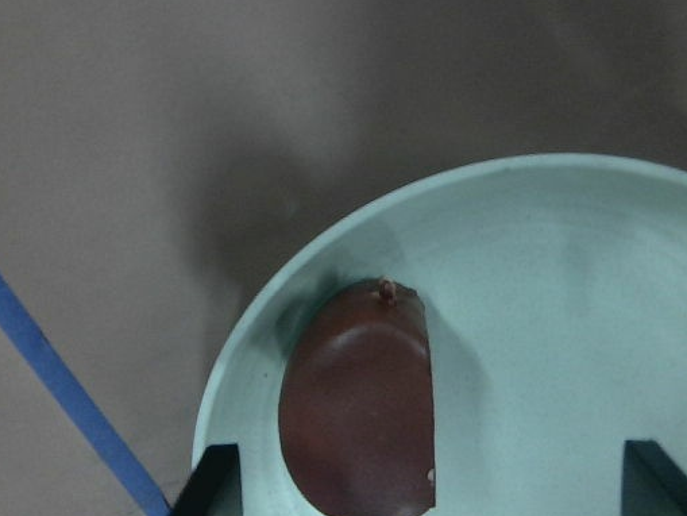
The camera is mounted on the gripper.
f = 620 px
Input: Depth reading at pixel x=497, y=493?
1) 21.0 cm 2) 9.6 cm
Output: 1)
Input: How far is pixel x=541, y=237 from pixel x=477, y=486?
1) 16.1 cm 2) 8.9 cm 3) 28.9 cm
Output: 2)
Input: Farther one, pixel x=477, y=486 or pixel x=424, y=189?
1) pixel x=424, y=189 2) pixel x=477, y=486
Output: 2)
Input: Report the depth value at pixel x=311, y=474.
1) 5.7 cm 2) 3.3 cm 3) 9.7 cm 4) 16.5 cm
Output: 4)
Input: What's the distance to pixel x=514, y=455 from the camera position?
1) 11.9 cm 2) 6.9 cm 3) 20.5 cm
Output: 3)
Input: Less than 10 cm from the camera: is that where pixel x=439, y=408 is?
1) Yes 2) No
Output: 2)
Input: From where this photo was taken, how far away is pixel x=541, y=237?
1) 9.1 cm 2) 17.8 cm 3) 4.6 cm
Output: 2)
